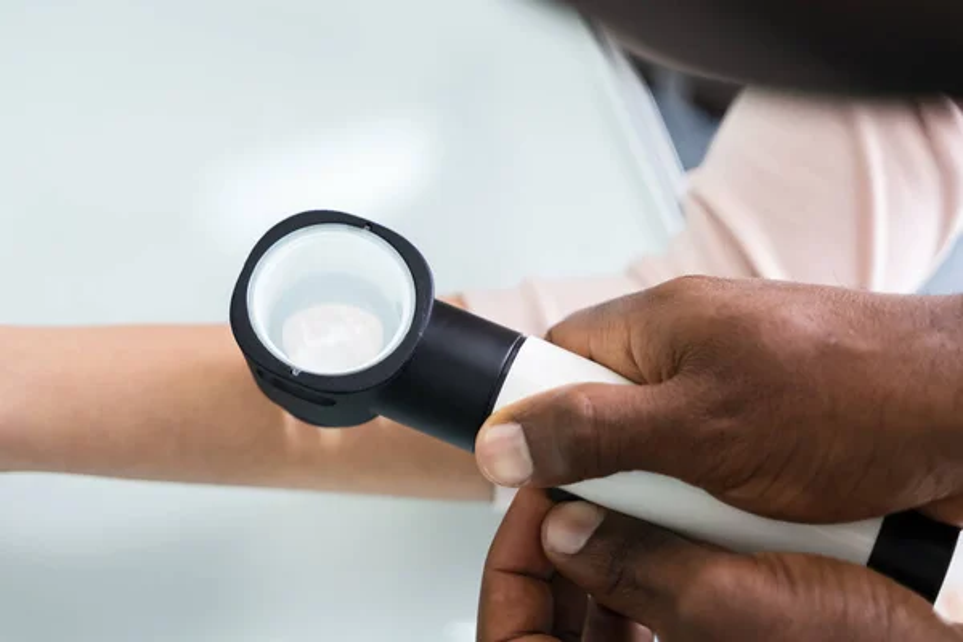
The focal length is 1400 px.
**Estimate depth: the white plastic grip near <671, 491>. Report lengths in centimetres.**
34.0 centimeters

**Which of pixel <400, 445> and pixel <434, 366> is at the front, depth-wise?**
pixel <434, 366>

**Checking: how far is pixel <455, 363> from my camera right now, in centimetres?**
33.7 centimeters

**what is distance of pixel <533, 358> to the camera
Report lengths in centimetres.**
34.1 centimeters

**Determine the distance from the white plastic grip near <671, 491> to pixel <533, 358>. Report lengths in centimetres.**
4.6 centimeters

